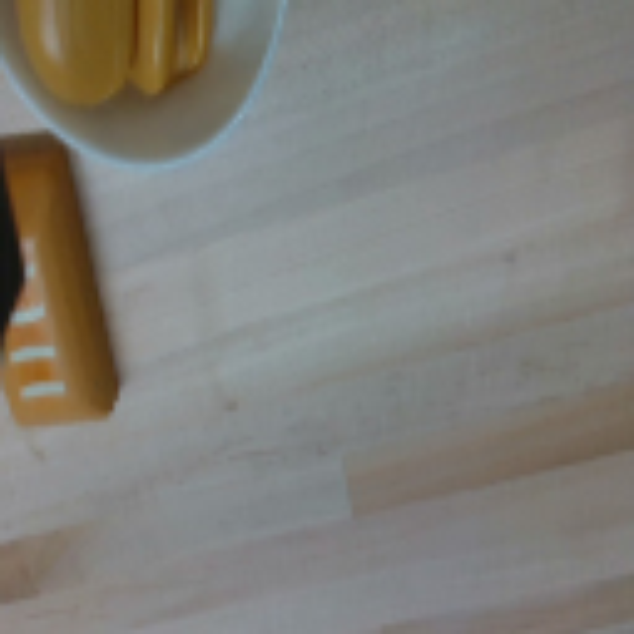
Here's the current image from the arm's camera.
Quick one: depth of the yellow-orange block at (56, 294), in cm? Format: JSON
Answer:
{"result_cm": 27.3}
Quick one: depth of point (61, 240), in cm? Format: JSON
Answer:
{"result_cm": 26.9}
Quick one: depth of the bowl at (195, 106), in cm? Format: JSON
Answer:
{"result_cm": 22.5}
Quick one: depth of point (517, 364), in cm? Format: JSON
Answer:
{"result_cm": 31.1}
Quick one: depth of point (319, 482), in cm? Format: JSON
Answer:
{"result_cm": 34.1}
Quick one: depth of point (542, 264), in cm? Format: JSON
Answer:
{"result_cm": 29.0}
